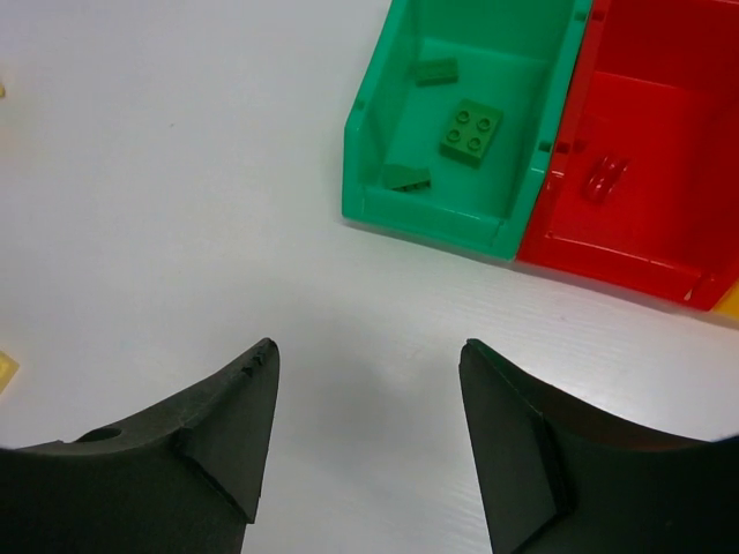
how far left-right is the smaller green brick at <476, 121> relative to the hand
(in centimeters)
Answer: right: 7.7
how far left-right is the yellow brick at <8, 366> relative to the hand
(in centimeters)
Answer: left: 28.2
How far forward is the smaller green brick at <476, 121>, measured from the fingertips along where the gripper points, in centimeters?
Answer: 21.9
How far does the hand need to go straight ahead to be even with the yellow brick at <8, 366>, in centimeters?
Answer: 10.4
